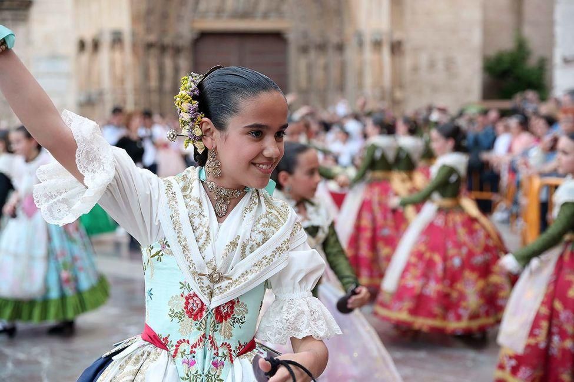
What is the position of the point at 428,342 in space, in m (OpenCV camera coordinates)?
(1.20, 1.29, 6.26)

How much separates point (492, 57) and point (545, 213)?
14913mm

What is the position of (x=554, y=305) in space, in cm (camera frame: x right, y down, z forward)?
(165, 71, 453)

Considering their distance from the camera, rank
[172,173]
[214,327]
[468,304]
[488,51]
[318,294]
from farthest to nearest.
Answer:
[488,51] > [172,173] > [468,304] > [318,294] > [214,327]

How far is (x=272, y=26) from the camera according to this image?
1878cm

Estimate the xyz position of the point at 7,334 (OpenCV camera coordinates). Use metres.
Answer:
(-2.42, 1.24, 6.36)

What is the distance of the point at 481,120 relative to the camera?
1444 cm

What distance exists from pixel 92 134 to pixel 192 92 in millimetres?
330

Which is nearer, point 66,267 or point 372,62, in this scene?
point 66,267

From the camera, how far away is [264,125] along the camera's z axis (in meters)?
1.99

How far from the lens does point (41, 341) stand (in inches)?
244

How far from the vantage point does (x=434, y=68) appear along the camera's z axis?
18.7 metres

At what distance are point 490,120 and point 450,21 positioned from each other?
5.33 meters

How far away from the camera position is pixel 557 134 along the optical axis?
715 cm

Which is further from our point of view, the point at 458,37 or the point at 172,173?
the point at 458,37

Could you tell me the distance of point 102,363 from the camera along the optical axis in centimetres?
208

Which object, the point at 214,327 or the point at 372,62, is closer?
the point at 214,327

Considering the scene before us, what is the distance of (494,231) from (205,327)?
4.69 m

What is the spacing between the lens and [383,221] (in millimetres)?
7953

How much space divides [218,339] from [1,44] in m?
0.94

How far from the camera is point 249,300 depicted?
6.78ft

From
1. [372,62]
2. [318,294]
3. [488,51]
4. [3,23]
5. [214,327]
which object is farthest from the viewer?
[488,51]

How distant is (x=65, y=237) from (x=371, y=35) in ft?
41.7
